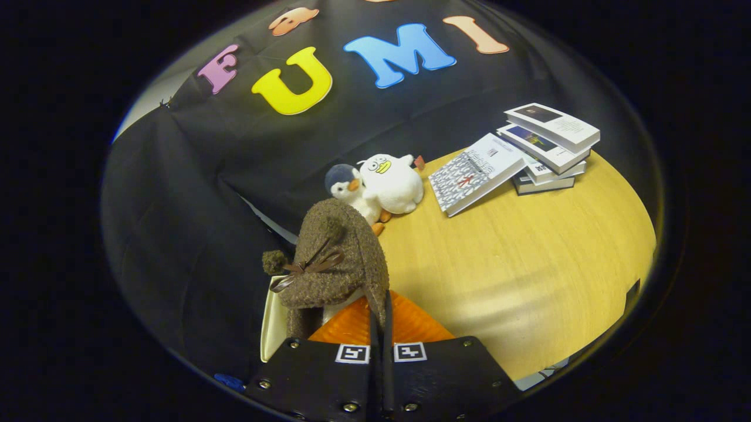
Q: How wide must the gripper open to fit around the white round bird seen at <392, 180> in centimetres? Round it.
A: The white round bird seen at <392, 180> is approximately 16 cm in width.
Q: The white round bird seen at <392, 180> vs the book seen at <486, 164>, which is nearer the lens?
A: In this photo, of the white round bird seen at <392, 180> and the book seen at <486, 164>, the one closer to the camera is the book.
